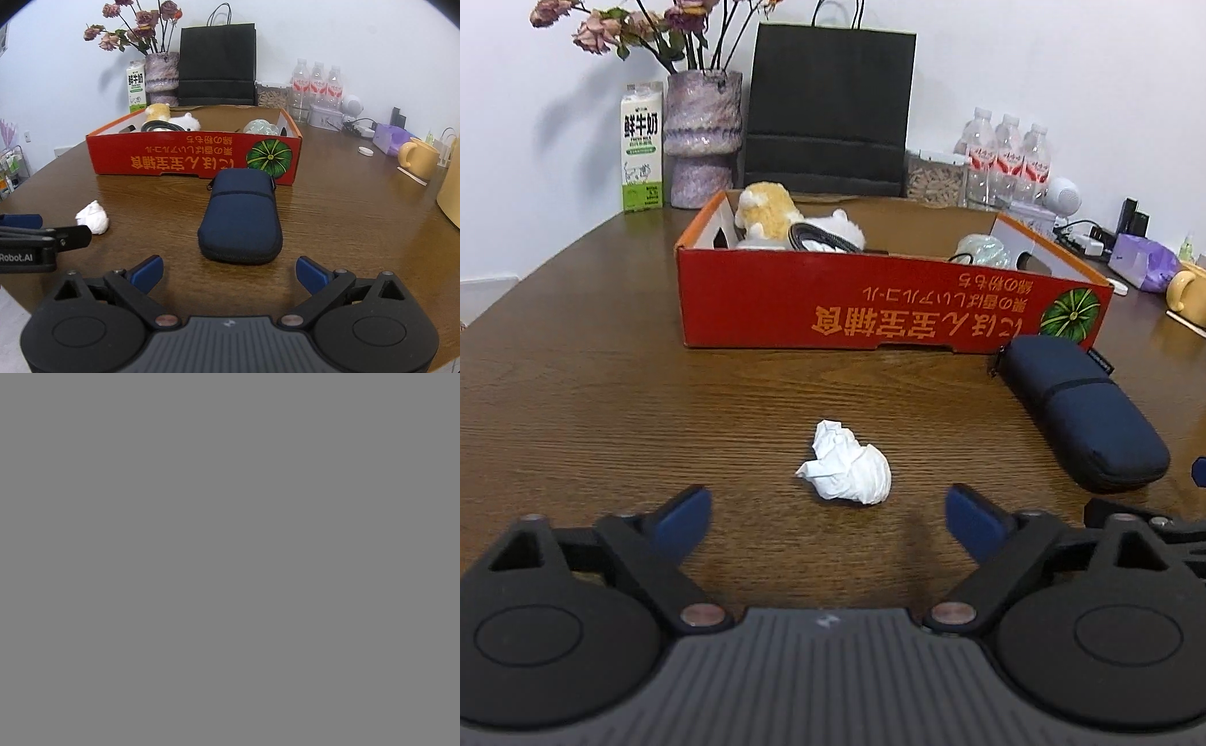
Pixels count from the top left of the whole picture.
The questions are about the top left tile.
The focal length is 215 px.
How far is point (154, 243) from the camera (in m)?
0.20
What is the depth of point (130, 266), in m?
0.17
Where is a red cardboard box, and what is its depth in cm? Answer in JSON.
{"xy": [173, 160], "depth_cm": 28.5}
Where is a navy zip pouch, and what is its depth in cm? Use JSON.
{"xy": [241, 218], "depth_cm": 18.9}
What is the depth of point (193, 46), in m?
0.55
